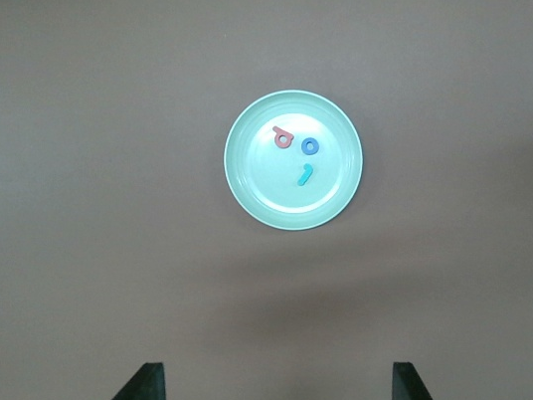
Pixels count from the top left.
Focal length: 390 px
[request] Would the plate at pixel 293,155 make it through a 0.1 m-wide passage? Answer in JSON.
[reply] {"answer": false}
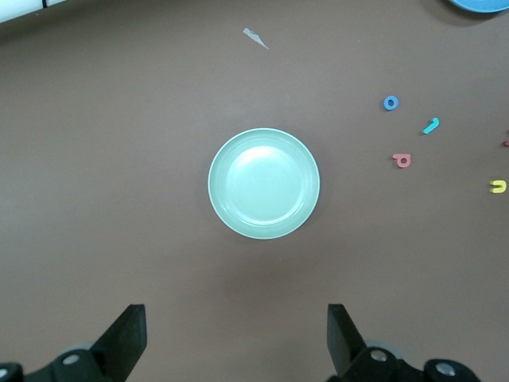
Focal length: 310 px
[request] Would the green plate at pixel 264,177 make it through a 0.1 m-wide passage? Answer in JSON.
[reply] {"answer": false}
